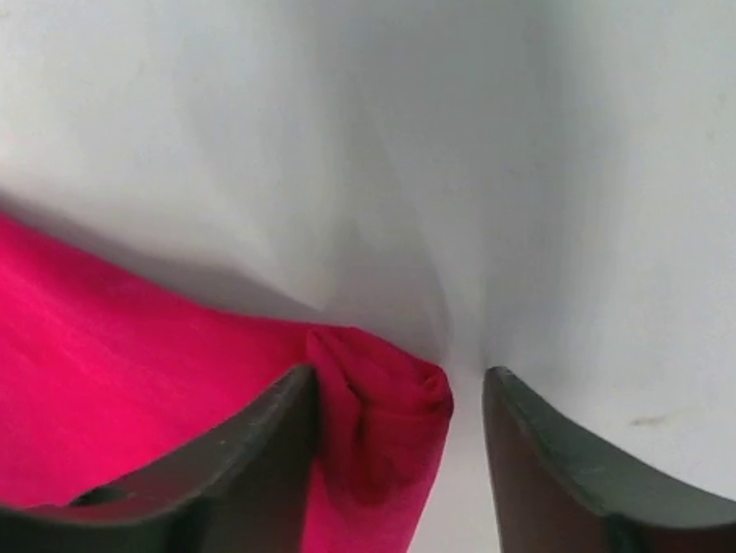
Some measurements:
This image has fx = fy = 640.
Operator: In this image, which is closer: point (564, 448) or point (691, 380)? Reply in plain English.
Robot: Comparing point (564, 448) and point (691, 380), the smaller distance from the camera belongs to point (564, 448).
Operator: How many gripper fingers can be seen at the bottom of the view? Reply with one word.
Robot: Two
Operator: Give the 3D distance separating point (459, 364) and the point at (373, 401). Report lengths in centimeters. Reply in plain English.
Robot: Between point (459, 364) and the point at (373, 401), the distance is 2.4 centimetres.
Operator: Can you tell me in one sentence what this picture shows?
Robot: A gripper with two dark fingers is positioned at the corner of a bright pinkish-red cloth on a pale surface.
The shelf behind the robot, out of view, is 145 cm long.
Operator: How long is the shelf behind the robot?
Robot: 145 cm
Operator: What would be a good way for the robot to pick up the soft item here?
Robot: Pinch the bunched corner between the fingers and lift slowly so it doesn't slip.
